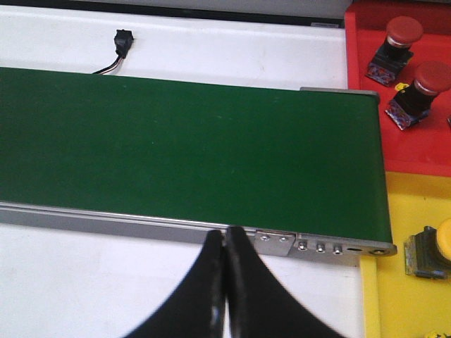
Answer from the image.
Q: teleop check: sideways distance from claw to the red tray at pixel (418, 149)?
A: Right by 8.5 inches
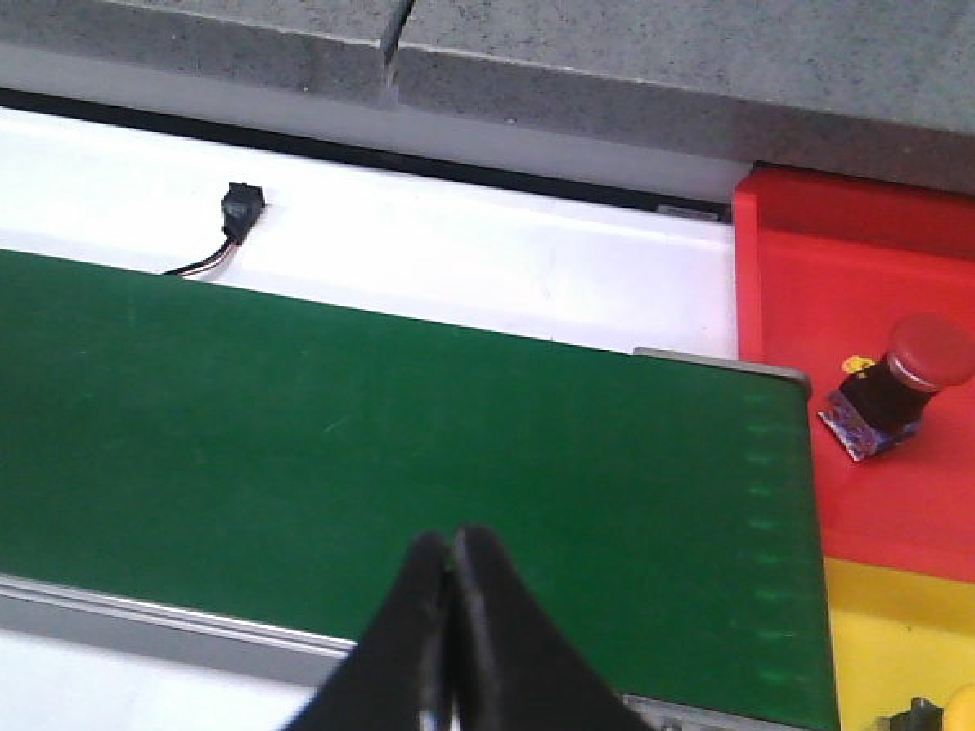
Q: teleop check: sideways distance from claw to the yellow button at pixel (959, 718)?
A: Right by 6.6 inches
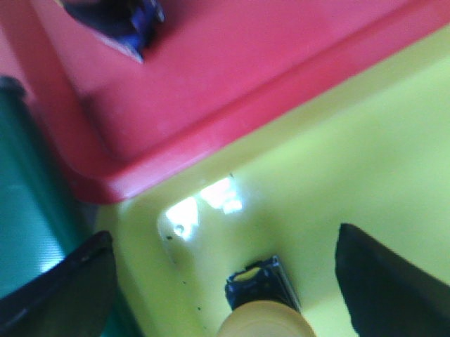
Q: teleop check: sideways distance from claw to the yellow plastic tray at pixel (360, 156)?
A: Right by 2.9 inches
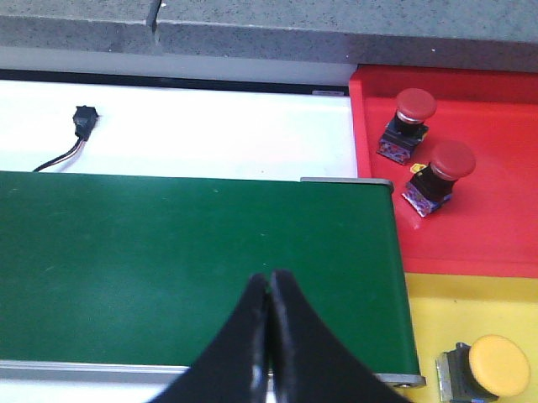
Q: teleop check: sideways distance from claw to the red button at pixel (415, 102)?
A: Right by 5.2 inches
